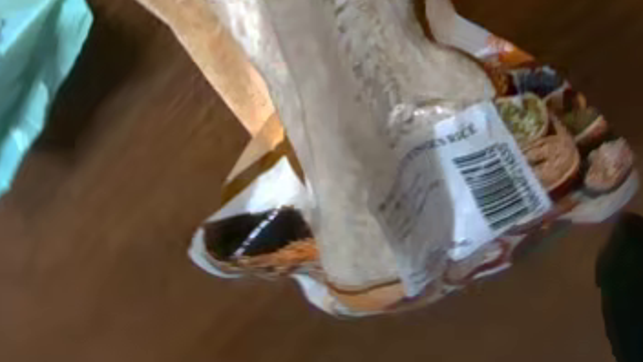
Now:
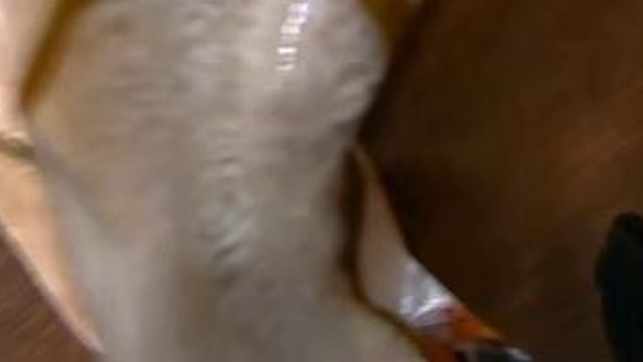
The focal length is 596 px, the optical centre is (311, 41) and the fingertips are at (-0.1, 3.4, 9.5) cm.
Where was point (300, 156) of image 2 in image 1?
out of view
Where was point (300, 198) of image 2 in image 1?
out of view
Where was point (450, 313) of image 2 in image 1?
[498, 47]
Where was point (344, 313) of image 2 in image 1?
[423, 47]
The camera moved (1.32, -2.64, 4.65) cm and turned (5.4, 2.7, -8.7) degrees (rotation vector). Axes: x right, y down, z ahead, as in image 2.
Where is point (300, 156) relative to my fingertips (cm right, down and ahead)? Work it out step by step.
Match in image 1: out of view, so can't triangulate
Depth by eye: about 8.4 cm
Right of the camera = (x - centre x) * depth / focal length = (300 - 311) * 8.4 / 596 = -0.2 cm
Down from the camera = (y - centre y) * depth / focal length = (156 - 41) * 8.4 / 596 = 1.6 cm
From the fingertips = (right, down, depth) - fingertips = (-0.2, 1.6, 8.4) - (-0.1, 3.4, 9.5) = (-0.1, -1.8, -1.1) cm
Between the fingers? no
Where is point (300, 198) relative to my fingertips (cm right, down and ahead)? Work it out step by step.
Match in image 1: out of view, so can't triangulate
Depth by eye: about 8.8 cm
Right of the camera = (x - centre x) * depth / focal length = (300 - 311) * 8.8 / 596 = -0.2 cm
Down from the camera = (y - centre y) * depth / focal length = (198 - 41) * 8.8 / 596 = 2.3 cm
From the fingertips = (right, down, depth) - fingertips = (-0.2, 2.3, 8.8) - (-0.1, 3.4, 9.5) = (-0.1, -1.1, -0.7) cm
Between the fingers? maybe
